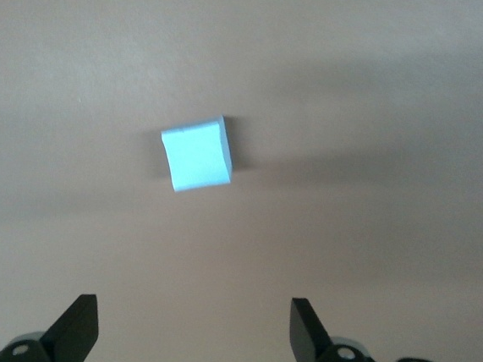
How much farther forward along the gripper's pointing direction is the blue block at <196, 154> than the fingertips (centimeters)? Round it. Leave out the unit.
16
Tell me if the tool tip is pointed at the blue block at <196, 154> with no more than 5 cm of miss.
No.
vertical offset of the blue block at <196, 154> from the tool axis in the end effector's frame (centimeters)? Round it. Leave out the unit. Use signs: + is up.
9
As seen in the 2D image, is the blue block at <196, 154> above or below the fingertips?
Above.
